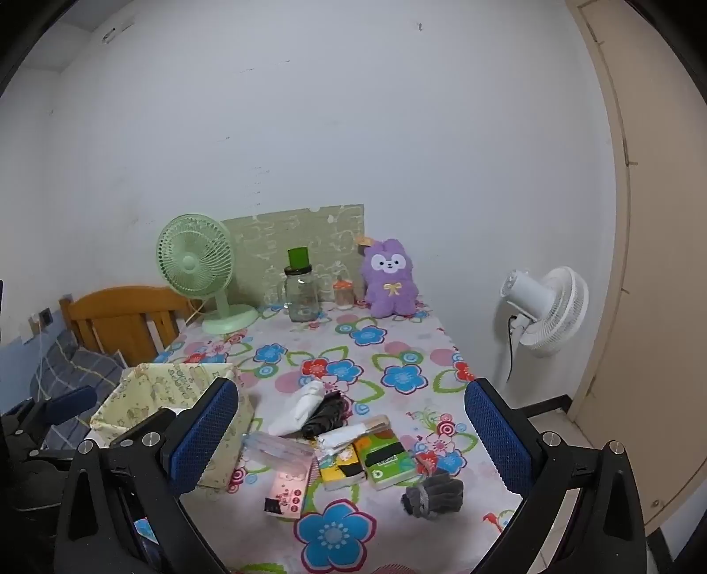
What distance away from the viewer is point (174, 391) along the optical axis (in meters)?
0.36

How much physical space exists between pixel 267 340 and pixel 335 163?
506mm

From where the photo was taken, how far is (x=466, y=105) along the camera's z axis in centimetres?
60.7

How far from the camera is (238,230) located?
75.2cm

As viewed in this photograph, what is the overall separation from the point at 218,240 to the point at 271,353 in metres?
0.28

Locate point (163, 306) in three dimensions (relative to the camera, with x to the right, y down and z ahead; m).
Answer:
(-0.661, 0.014, 0.795)

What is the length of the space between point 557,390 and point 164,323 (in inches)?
69.24

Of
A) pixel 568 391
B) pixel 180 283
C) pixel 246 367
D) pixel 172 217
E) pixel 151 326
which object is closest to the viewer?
pixel 246 367

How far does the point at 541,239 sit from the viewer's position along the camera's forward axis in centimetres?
75.9

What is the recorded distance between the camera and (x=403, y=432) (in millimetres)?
338

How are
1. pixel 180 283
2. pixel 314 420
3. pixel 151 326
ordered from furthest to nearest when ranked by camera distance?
pixel 151 326, pixel 180 283, pixel 314 420

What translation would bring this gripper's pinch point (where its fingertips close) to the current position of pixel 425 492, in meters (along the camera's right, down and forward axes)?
(0.071, 0.149, 0.082)

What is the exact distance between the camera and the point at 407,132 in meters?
0.65

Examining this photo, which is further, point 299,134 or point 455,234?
point 455,234

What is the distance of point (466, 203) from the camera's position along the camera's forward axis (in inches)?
28.60

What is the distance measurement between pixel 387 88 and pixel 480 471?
2.916ft

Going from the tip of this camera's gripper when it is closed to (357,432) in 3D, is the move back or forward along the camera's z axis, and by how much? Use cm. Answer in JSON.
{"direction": "forward", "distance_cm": 17.2}

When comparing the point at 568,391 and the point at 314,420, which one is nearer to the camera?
the point at 314,420

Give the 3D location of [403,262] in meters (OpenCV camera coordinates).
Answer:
(0.137, -0.108, 0.707)

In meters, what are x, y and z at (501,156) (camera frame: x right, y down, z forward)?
(0.466, -0.454, 0.664)

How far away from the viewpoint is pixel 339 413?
0.34 m

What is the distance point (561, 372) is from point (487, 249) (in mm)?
783

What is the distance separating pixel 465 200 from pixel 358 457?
0.73 meters

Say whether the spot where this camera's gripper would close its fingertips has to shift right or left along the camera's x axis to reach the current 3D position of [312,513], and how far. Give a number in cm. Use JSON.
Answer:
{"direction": "left", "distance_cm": 4.3}

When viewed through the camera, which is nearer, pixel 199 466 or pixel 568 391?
pixel 199 466

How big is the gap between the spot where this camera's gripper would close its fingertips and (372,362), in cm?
38.9

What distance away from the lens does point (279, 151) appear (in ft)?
2.19
